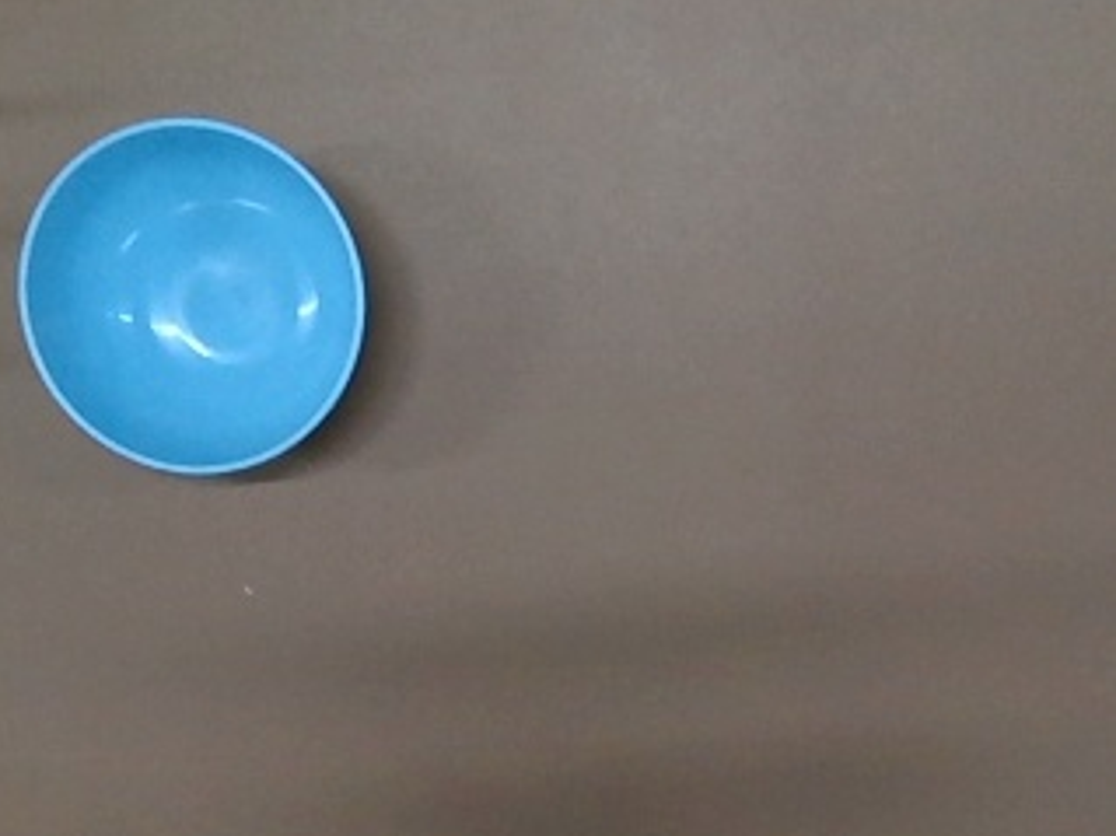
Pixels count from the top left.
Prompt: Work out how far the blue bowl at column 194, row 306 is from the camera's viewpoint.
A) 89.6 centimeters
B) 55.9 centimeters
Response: B) 55.9 centimeters

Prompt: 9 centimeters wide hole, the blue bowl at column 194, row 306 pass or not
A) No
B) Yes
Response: A) No

